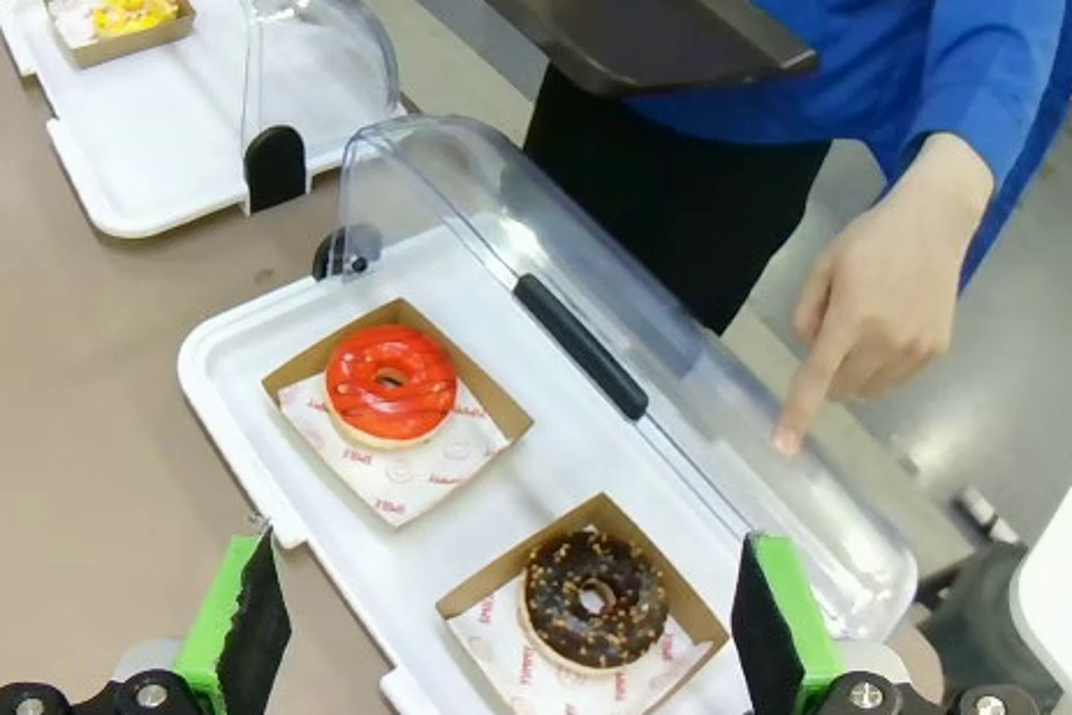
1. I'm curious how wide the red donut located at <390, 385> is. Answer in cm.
roughly 9.0 centimetres
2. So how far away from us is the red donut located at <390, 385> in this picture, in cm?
roughly 56.7 centimetres
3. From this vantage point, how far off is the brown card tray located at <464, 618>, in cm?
roughly 49.4 centimetres
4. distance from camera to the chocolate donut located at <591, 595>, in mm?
roughly 497 millimetres
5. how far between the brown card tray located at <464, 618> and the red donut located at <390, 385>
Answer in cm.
roughly 16.6 centimetres
